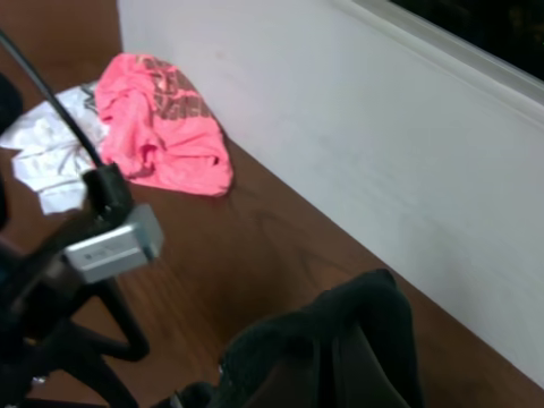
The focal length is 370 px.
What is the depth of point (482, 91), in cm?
44.2
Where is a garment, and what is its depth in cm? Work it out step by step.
Pixel: (163, 143)
Edge pixels: (99, 112), (221, 133)
Size in the image = sqrt((221 - 99)^2 + (133 - 112)^2) = 124 px
Physical size ≈ 23.6 cm
Depth = focal length * physical size / size in the image = 370 * 23.6 / 124 = 70.4 cm
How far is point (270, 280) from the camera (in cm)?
59.1
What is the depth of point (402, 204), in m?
0.59
